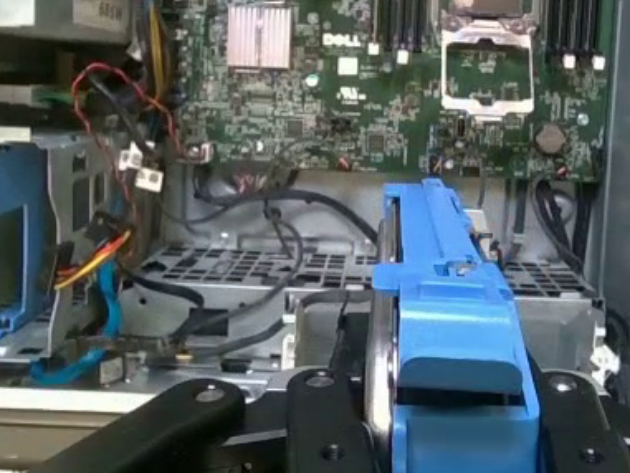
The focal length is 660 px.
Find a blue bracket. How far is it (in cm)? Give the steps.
Location: (467, 455)
Edge pixels: (399, 350), (523, 339)
Size in the image = sqrt((523 - 399)^2 + (350 - 339)^2) = 124 px
Physical size ≈ 2.0 cm
Depth = focal length * physical size / size in the image = 660 * 2.0 / 124 = 10.6 cm
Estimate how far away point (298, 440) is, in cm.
9.4
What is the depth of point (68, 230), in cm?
35.5
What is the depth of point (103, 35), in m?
0.402
